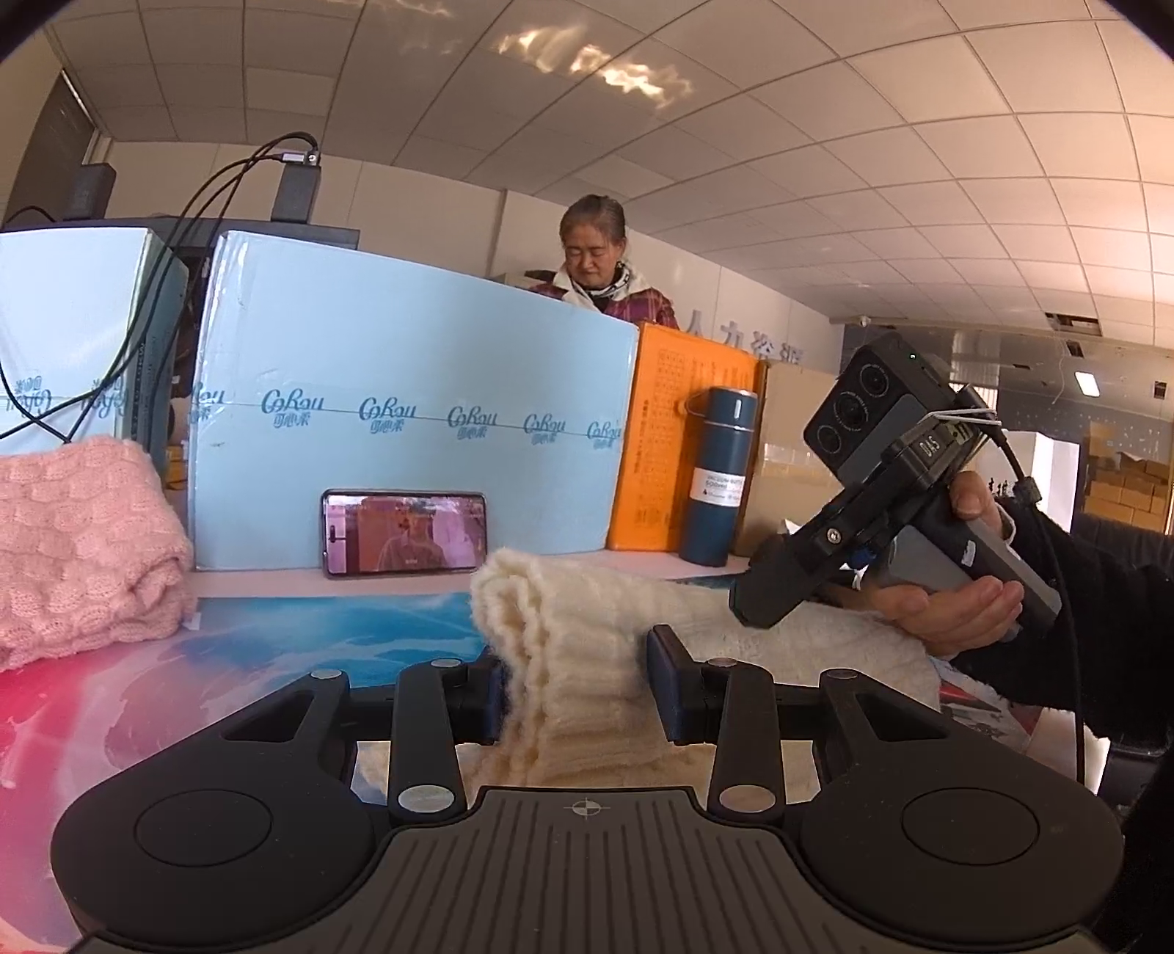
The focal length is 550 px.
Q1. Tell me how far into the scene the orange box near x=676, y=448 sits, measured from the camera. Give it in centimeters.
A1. around 69.7 centimeters

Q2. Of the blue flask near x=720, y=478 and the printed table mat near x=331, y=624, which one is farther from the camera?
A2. the blue flask

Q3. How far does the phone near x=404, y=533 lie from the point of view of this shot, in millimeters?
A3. around 467 millimeters

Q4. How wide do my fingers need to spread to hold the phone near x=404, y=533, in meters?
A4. around 0.073 meters

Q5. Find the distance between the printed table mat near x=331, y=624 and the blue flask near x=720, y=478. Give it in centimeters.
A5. around 48.0 centimeters

